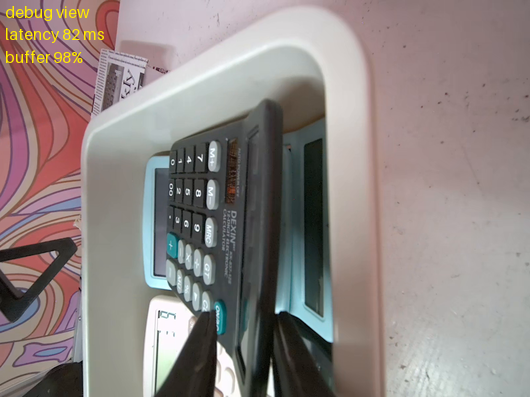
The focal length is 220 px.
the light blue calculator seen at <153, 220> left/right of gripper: left
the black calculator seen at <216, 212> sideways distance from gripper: 2 centimeters to the left
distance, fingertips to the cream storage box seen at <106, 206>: 16 centimeters
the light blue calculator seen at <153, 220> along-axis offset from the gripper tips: 11 centimeters
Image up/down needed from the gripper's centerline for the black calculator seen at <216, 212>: up
